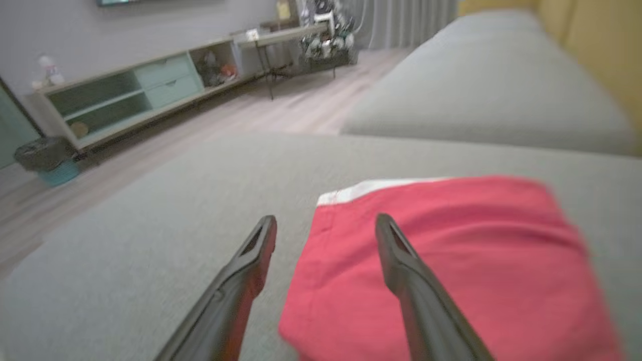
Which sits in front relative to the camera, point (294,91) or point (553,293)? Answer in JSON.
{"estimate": "point (553,293)"}
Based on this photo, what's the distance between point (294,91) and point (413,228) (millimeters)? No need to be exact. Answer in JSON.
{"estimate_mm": 2421}
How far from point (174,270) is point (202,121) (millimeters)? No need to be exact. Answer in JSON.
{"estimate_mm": 2149}
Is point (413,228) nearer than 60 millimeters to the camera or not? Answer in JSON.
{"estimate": false}
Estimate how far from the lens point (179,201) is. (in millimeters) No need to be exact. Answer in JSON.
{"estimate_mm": 334}
